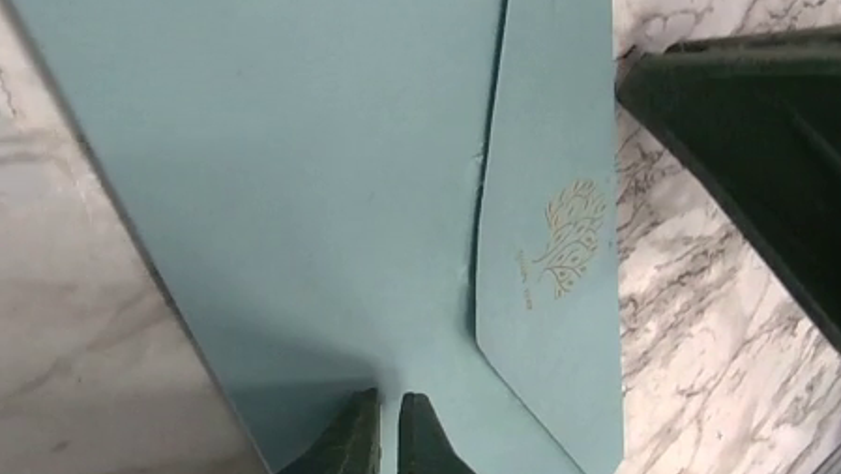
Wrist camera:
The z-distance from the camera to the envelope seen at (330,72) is 0.115 meters.
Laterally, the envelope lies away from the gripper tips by 0.008 meters left.
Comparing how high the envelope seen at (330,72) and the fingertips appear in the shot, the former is higher.
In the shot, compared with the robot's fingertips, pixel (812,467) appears lower.
